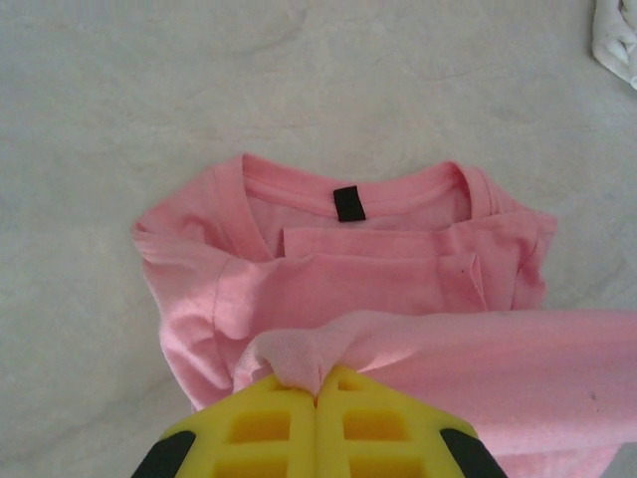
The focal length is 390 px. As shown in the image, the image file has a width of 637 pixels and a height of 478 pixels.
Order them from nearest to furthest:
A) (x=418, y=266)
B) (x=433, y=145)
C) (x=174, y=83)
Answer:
(x=174, y=83) < (x=418, y=266) < (x=433, y=145)

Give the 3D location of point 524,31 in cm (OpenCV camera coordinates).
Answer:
(17.6, -17.4, 32.1)

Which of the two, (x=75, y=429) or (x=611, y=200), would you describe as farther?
(x=611, y=200)

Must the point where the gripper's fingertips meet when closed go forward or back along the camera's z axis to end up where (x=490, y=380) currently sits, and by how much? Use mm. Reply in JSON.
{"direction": "forward", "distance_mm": 37}

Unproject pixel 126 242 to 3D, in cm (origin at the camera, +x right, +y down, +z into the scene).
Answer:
(-9.4, 0.1, 19.6)

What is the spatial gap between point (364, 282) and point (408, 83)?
0.483ft

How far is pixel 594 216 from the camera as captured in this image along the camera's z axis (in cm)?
31.5

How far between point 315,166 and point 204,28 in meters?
0.103

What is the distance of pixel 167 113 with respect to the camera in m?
0.213

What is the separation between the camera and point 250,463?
0.058 m

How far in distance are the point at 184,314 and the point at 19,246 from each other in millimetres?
83

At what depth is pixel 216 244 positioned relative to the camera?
7.91 inches

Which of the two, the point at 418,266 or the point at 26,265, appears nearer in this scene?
the point at 26,265

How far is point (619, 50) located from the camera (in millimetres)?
333

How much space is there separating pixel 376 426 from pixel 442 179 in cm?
21.7

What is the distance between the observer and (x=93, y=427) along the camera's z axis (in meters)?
0.178

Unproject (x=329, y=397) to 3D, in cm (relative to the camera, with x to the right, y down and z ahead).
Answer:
(0.3, 3.0, 7.3)

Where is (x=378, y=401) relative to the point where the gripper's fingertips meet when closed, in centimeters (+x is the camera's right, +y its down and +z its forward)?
(1.1, -0.5, -2.1)

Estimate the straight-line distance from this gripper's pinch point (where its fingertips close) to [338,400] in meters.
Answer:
0.021

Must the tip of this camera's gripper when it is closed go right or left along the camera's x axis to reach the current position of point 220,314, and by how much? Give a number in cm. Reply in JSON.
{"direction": "left", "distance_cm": 4.5}

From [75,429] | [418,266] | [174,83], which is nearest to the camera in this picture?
[75,429]

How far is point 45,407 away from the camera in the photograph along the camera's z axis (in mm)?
174

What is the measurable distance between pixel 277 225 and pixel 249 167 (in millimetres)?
36

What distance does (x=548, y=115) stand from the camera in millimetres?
316

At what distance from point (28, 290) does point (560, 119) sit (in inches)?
15.16

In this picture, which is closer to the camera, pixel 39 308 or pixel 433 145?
pixel 39 308

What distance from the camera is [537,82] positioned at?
0.317m
